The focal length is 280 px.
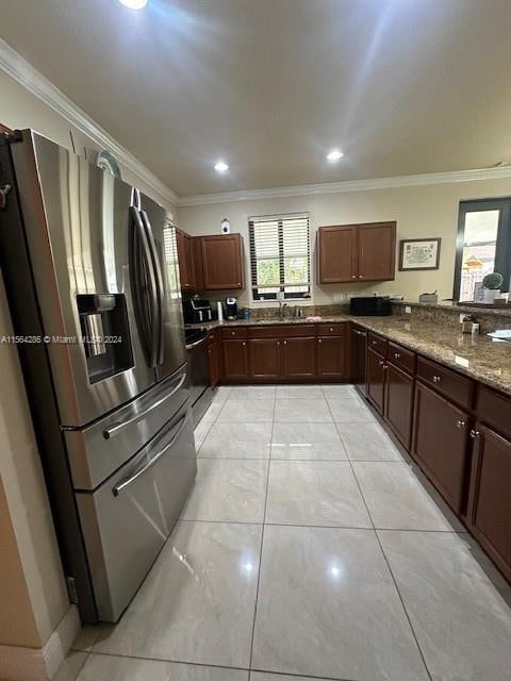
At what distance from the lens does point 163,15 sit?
57.6 inches

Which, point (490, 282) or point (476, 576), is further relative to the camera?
point (490, 282)

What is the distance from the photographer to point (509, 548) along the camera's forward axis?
1.14m

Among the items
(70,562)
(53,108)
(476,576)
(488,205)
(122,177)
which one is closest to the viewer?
(70,562)

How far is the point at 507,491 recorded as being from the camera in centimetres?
115

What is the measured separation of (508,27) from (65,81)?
273 cm

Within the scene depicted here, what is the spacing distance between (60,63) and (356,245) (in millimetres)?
3380

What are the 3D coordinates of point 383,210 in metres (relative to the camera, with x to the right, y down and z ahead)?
(1.86, -1.89, 4.06)

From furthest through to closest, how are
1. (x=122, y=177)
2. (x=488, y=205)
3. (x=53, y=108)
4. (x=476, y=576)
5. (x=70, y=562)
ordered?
(x=488, y=205) > (x=122, y=177) > (x=53, y=108) > (x=476, y=576) > (x=70, y=562)

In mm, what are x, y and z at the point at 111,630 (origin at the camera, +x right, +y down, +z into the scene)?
(-586, 1179, 1141)

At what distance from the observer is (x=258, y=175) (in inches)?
141

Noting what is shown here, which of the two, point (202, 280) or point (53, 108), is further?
point (202, 280)

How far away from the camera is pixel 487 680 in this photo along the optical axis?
0.95 metres

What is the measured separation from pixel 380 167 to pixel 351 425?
3176 mm

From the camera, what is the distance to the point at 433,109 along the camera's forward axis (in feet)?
7.70

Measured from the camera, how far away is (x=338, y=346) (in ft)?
12.4

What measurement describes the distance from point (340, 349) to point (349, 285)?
3.66 ft

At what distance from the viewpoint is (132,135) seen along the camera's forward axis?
2545mm

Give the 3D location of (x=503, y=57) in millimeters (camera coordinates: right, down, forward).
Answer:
(1612, -1841, 1828)

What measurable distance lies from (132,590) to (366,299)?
3.80m

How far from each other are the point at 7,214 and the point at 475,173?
508 cm

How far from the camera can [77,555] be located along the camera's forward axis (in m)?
1.07

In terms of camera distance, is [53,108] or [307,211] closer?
[53,108]
